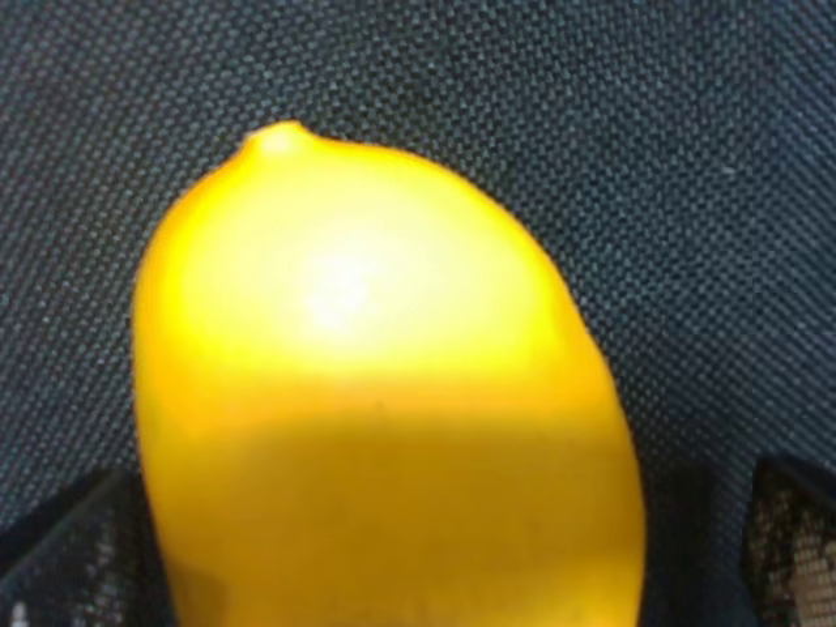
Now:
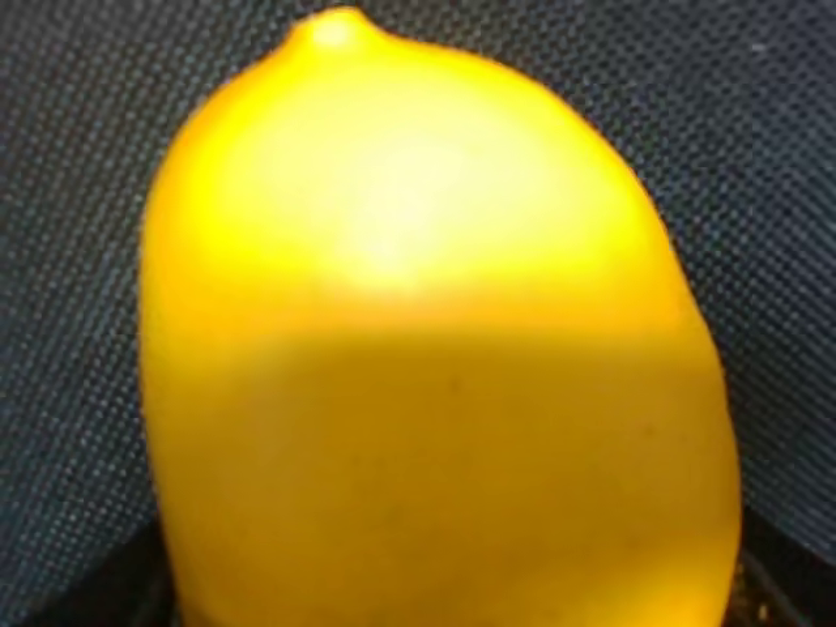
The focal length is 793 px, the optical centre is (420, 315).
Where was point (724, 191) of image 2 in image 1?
[700, 291]
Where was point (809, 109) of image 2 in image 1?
[773, 223]
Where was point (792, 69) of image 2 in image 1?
[758, 189]
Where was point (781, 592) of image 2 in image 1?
moved
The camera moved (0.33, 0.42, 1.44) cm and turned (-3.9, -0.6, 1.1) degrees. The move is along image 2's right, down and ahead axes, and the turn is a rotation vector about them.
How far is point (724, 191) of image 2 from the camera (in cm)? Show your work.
Match in image 1: (700, 291)
Lens distortion: small
Without the rotation = (700, 291) rotated by (3.9, 0.6, -1.1) degrees = (710, 231)
Disparity in y = 231 - 191 = 40 px
Pixels from centre = 231 - 315 = -84 px
Depth = (focal length · move down - pixels from centre · move ahead) / disparity = (793 · 0.42 - (-84) · 1.44) / 40 = (333.06 - (-120.96)) / 40 = 454.02 / 40 = 11.4 cm
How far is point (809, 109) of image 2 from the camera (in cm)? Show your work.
Match in image 1: (773, 223)
Lens distortion: small
Without the rotation = (773, 223) rotated by (3.9, 0.6, -1.1) degrees = (784, 160)
Disparity in y = 160 - 109 = 51 px
Pixels from centre = 160 - 315 = -155 px
Depth = (focal length · move down - pixels from centre · move ahead) / disparity = (793 · 0.42 - (-155) · 1.44) / 51 = (333.06 - (-223.2)) / 51 = 556.26 / 51 = 10.9 cm
